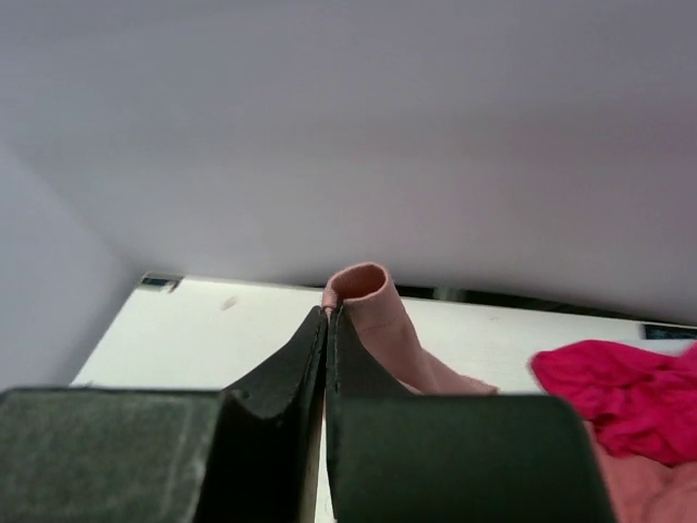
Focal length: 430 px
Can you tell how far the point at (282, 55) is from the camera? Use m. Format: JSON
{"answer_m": 0.495}
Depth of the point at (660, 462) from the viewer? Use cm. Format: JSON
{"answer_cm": 48.1}
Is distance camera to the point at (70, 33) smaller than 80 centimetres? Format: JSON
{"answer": true}
